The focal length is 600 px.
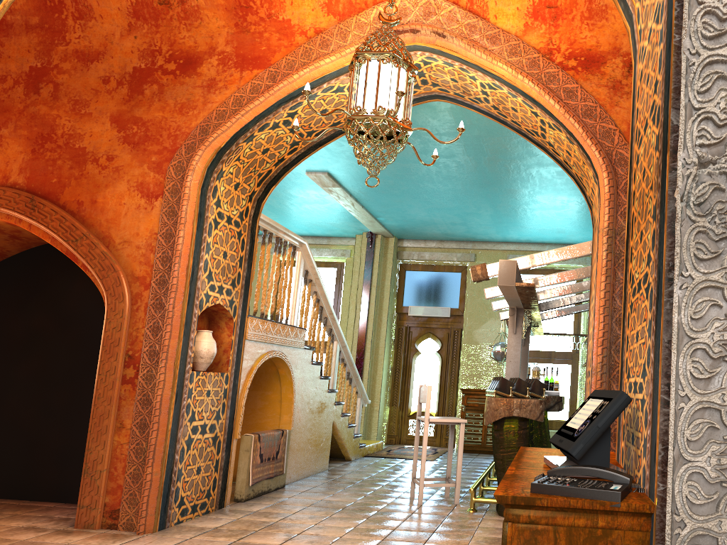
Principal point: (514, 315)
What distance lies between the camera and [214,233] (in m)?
5.69

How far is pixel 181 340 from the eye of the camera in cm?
528

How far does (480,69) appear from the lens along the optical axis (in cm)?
544

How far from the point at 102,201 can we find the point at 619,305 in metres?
4.70

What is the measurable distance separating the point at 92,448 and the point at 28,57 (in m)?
3.73

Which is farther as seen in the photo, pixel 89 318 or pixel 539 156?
pixel 539 156

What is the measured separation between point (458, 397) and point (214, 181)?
7966mm

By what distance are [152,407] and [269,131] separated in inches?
107

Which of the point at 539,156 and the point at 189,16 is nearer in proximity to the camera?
the point at 189,16

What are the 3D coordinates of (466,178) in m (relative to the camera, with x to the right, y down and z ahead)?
(-0.69, -2.07, 9.13)

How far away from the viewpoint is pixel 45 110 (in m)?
5.59

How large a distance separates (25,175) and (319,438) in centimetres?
467

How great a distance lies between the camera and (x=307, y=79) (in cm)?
542

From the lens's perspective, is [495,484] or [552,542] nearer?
[552,542]

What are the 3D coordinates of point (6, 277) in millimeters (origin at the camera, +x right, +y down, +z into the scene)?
(-5251, -403, 6300)

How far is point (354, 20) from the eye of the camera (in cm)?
531

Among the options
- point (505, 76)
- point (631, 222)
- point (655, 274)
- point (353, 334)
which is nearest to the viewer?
point (655, 274)

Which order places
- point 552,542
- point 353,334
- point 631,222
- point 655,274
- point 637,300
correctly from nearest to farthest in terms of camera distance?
point 552,542 → point 655,274 → point 637,300 → point 631,222 → point 353,334

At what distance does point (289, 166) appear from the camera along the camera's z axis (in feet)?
21.2

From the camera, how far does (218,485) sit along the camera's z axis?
601 cm

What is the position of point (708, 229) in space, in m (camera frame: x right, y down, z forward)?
(0.56, -0.24, 1.71)

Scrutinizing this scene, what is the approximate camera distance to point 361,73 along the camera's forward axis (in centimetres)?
420

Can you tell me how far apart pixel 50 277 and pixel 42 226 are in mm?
1099
